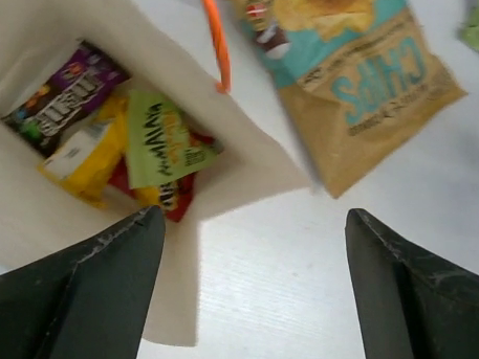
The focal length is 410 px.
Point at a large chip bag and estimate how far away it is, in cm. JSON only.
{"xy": [348, 51], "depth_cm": 42.2}
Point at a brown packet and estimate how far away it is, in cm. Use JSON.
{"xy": [64, 95], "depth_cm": 37.7}
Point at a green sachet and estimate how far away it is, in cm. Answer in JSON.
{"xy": [166, 138], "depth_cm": 39.0}
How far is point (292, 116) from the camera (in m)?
0.458
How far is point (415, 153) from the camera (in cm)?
51.8
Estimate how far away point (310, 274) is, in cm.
48.4
